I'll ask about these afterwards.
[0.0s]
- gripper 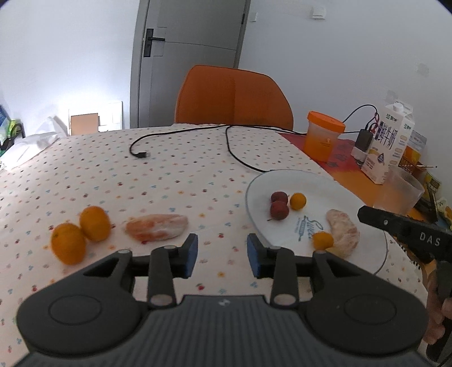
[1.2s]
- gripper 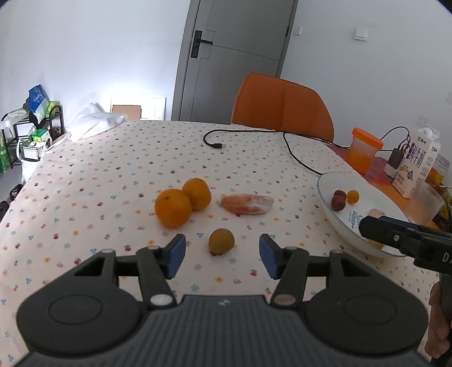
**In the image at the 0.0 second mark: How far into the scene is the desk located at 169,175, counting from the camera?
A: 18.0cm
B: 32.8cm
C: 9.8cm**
B

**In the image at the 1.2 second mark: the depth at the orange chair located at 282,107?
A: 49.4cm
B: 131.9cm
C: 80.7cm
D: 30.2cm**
C

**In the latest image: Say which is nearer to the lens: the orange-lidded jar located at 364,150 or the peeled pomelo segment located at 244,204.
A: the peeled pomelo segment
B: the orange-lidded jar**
A

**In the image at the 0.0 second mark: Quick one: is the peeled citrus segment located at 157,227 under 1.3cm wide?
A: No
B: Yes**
A

